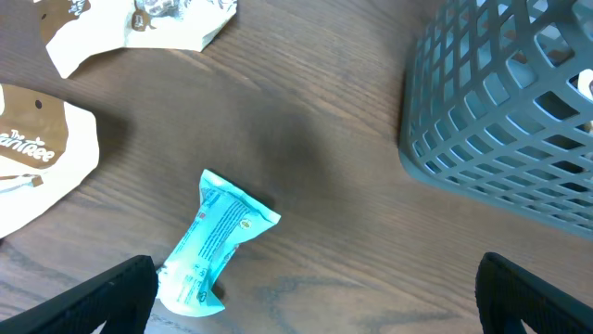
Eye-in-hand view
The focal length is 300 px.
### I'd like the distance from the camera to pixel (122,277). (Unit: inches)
Pixel (122,277) sits about 3.2 in away.

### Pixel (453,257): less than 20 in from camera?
yes

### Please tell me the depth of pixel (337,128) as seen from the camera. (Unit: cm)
Approximately 36.8 cm.

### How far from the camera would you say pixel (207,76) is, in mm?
Somewhere near 349 mm.

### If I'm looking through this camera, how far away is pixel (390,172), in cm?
It's about 36.4 cm away.

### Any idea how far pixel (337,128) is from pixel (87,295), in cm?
About 32.4 cm apart.

